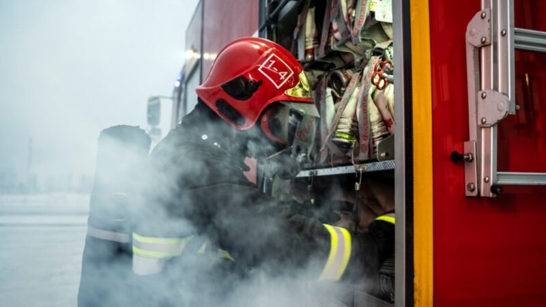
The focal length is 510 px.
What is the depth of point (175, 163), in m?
1.09
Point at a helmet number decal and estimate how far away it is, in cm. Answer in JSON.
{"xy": [276, 70], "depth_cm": 130.2}
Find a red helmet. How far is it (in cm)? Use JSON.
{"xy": [254, 82], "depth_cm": 127.5}
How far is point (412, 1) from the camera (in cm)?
95.3
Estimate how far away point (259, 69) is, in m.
1.29
